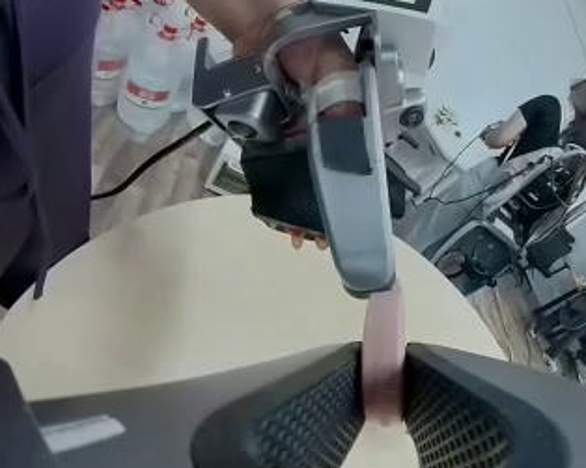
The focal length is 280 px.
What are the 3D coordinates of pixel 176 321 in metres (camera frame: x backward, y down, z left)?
(-0.316, 0.095, 0.130)

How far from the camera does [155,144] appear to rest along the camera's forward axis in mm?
1370

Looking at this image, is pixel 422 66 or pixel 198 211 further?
pixel 198 211

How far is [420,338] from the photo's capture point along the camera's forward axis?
0.48m

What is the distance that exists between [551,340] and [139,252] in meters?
3.69

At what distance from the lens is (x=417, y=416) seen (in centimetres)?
8.7

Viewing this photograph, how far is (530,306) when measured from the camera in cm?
275.4

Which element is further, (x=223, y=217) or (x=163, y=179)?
(x=163, y=179)

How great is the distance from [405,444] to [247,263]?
13.48 inches

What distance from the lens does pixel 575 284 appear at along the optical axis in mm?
2339

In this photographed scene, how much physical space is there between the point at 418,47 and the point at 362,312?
1.343ft

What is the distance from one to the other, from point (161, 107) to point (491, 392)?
1.55 m

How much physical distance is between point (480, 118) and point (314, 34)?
230.7cm

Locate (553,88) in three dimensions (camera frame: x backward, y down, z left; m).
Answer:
(-1.453, -1.215, -2.052)

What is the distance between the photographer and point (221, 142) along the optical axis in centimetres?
157.8

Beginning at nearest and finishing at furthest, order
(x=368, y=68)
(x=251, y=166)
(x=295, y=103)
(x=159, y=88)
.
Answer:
(x=368, y=68)
(x=295, y=103)
(x=251, y=166)
(x=159, y=88)

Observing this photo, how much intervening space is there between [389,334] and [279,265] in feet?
1.12

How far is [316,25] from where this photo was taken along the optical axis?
4.48 inches

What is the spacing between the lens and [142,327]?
11.61 inches

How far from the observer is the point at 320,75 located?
0.13 m

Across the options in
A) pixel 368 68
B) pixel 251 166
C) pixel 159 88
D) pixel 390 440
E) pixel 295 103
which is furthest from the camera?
pixel 159 88

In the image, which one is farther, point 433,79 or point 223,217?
point 433,79

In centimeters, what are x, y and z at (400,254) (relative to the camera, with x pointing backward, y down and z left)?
(-61.0, 5.0, -24.0)
